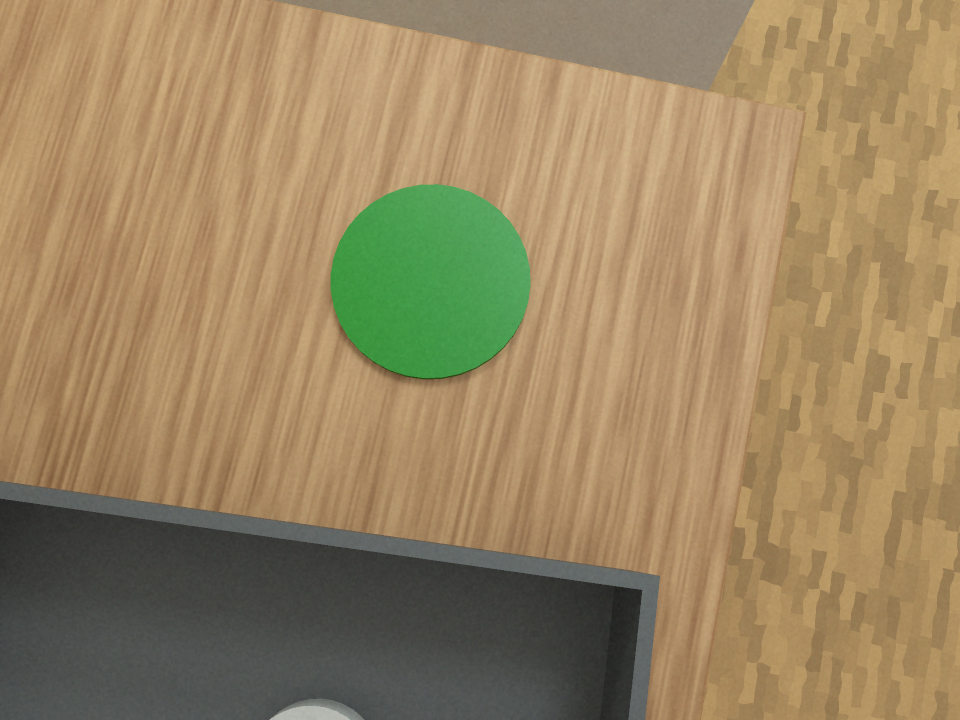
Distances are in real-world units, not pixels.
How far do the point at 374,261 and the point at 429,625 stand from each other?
0.165 metres

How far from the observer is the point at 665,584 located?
435 millimetres

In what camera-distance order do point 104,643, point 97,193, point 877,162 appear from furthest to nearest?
1. point 877,162
2. point 97,193
3. point 104,643

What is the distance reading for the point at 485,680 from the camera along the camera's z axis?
16.71 inches

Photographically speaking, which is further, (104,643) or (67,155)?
(67,155)

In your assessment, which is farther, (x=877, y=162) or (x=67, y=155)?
(x=877, y=162)

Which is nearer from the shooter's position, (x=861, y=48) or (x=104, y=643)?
(x=104, y=643)

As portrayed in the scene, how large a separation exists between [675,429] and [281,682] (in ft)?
0.673

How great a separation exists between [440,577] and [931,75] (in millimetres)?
1145

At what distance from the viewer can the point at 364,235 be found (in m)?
0.459

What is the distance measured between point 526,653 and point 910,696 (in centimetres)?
90.4

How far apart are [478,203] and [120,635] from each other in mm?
249

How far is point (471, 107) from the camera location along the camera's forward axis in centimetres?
47.5

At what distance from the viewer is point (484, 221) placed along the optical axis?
18.13 inches

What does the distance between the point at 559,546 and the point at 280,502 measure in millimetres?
126

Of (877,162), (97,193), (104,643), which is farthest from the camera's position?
(877,162)

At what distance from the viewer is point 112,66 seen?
0.478 metres

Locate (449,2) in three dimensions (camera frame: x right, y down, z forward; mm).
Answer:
(-27, -316, 875)

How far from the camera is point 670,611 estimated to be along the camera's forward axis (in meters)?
0.433

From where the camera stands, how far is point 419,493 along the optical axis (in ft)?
1.450

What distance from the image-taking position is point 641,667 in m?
0.356

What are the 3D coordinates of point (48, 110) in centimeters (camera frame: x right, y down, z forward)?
(-20.7, -12.0, 47.4)

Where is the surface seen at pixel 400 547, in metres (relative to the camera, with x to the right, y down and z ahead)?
(-0.029, 0.069, 0.364)
